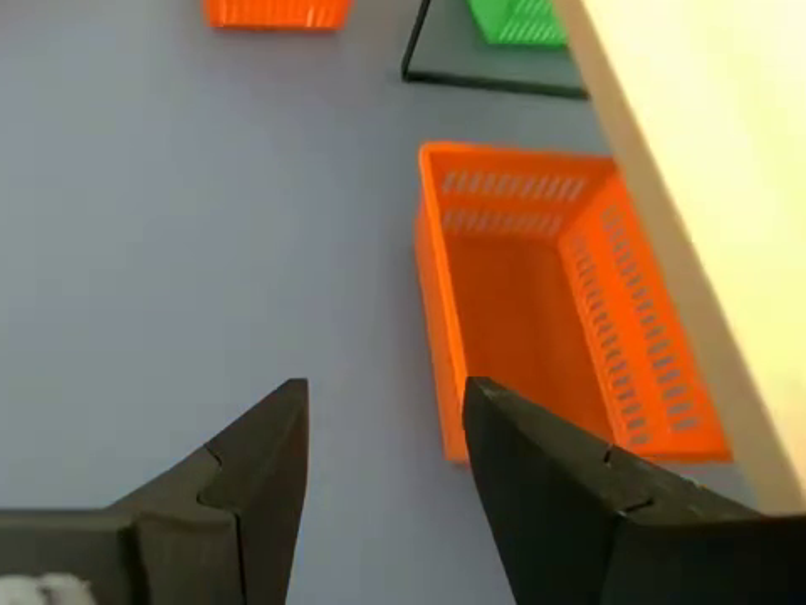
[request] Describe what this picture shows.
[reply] A dark two-fingered gripper is above a grey surface with plastic baskets on it, and a pale, wood-coloured object crosses the right side.
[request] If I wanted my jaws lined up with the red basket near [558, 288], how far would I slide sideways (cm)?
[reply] right: 11.4
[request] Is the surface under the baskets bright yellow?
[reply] No, it's grey.
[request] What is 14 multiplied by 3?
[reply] 14 multiplied by 3 is 42.
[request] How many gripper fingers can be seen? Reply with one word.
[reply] Two
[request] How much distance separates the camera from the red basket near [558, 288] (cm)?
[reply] 30.3
